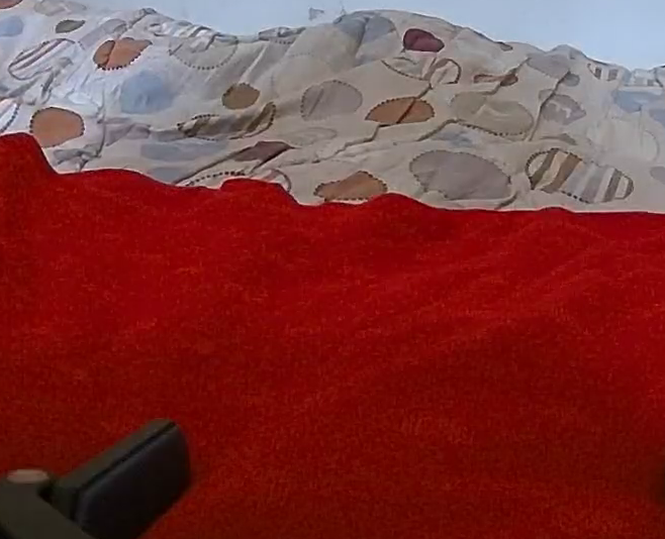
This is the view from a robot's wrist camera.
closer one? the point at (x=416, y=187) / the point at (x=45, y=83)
the point at (x=416, y=187)
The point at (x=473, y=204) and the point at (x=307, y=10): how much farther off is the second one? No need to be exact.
around 1.11 metres
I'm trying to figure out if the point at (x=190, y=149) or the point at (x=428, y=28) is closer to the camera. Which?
the point at (x=190, y=149)
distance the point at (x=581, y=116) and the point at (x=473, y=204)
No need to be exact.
around 0.23 metres
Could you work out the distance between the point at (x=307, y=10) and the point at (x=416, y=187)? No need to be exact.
around 1.21 metres
